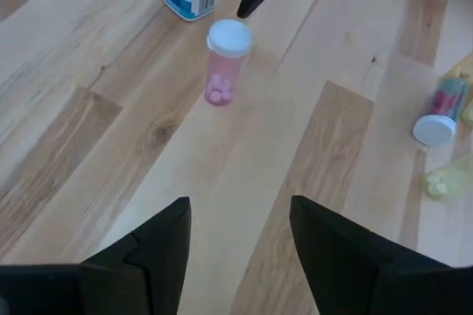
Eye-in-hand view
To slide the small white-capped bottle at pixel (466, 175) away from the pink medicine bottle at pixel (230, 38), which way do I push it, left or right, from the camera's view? Right.
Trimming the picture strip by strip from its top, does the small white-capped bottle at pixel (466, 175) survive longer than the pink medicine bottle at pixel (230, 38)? Yes.
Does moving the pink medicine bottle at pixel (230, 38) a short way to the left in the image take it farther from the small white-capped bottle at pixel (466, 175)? Yes.
